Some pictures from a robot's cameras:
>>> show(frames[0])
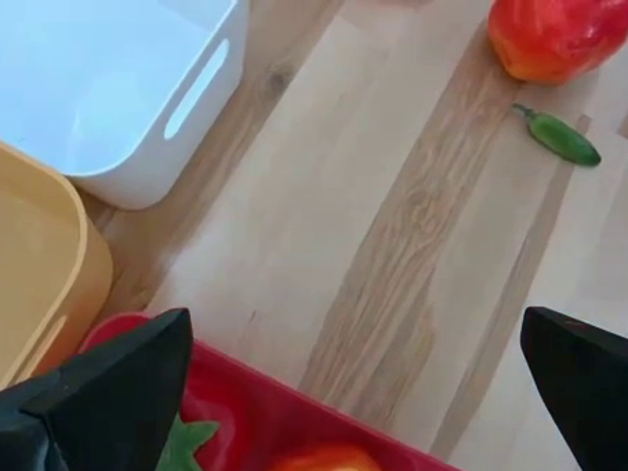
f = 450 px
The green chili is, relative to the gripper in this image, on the right.
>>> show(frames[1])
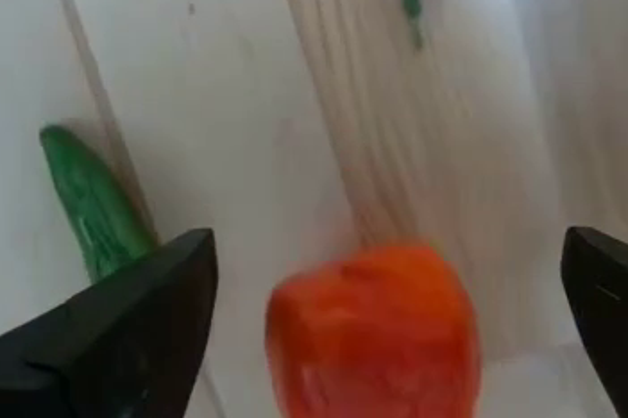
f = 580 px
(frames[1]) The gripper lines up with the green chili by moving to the left.
